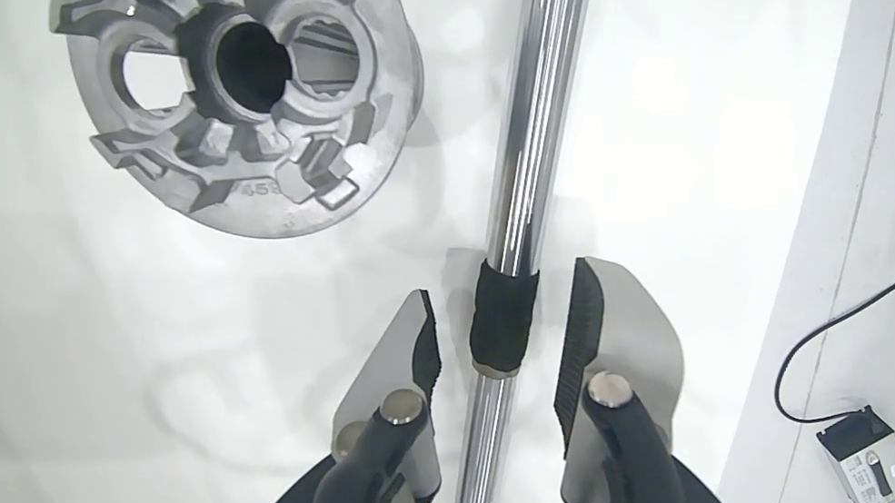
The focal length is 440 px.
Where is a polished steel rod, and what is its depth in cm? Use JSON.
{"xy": [547, 52], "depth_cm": 10.2}
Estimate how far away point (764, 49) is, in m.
0.118
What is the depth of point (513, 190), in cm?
11.9
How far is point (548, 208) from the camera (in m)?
0.125
